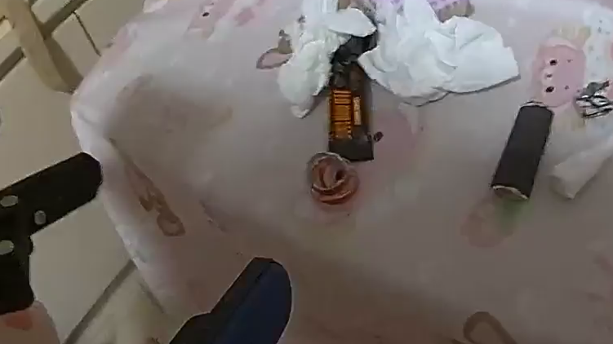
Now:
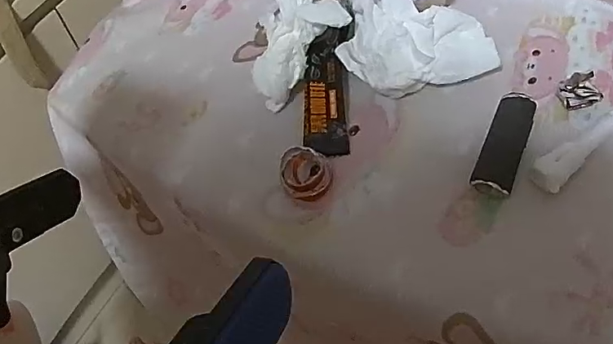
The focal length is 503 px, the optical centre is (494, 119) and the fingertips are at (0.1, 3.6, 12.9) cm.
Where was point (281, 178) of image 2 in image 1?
[307, 182]
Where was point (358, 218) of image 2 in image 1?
[384, 221]
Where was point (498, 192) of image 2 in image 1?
[517, 197]
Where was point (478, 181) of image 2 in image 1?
[499, 186]
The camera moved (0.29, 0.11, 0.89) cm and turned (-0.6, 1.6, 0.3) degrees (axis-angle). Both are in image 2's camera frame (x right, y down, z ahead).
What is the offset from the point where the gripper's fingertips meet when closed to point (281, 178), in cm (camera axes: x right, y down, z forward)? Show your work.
Match in image 1: (307, 182)
Lens distortion: too large to triangulate
Estimated depth ≈ 21.2 cm
Right of the camera ≈ -9.6 cm
Down from the camera ≈ 2.7 cm
From the fingertips = (right, down, depth) - fingertips = (-9.6, 2.7, 21.2) - (0.1, 3.6, 12.9) = (-9.7, -0.9, 8.3) cm
If I closed now, would that point be between the fingertips? no
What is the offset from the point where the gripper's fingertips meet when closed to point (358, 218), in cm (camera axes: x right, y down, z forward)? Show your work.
Match in image 1: (384, 221)
Lens distortion: too large to triangulate
Estimated depth ≈ 20.1 cm
Right of the camera ≈ -5.7 cm
Down from the camera ≈ 4.1 cm
From the fingertips = (right, down, depth) - fingertips = (-5.7, 4.1, 20.1) - (0.1, 3.6, 12.9) = (-5.8, 0.5, 7.2) cm
If I closed now, would that point be between the fingertips? no
